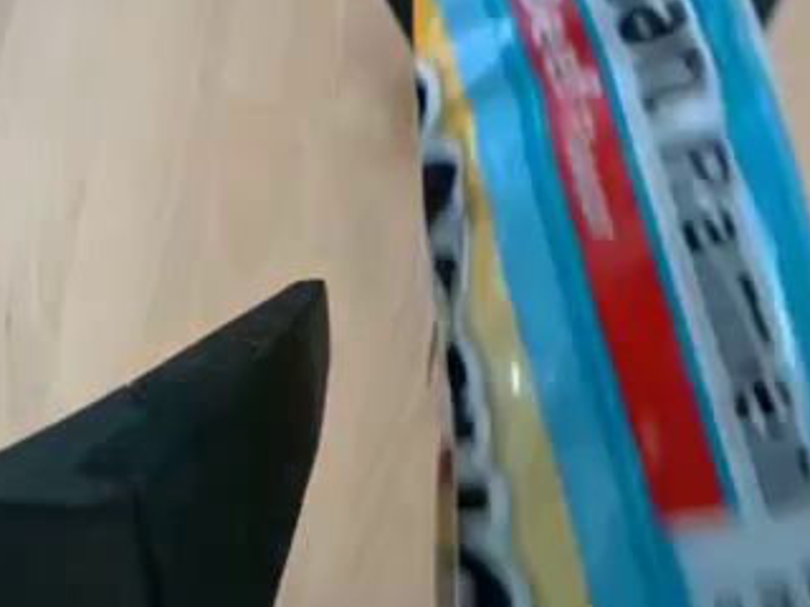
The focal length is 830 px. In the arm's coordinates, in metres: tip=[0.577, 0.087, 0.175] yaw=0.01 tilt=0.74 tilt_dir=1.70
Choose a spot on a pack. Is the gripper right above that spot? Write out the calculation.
Pack: pixel (611, 216)
Spot straight below the gripper: (563, 440)
Gap right in the picture ~ 0.005 m
Gap up in the picture ~ -0.001 m
Picture right, in the arm's axes = (cos(yaw), sin(yaw)) = (cos(0.01), sin(0.01)) = (1.000, 0.010)
Picture up, in the arm's axes = (-sin(yaw), cos(yaw)) = (-0.010, 1.000)
Move = gap right * picture right + gap up * picture up = 0.005 * (1.000, 0.010) + (-0.001) * (-0.010, 1.000) = (0.005, -0.001) m
Goal = tip + move = (0.577, 0.087) + (0.005, -0.001) = (0.582, 0.086) m
Distance to move = sqrt(0.005**2 + (-0.001)**2) = 0.005 m
Lined up (within 0.02 m)? 0.005 < 0.02, so yes
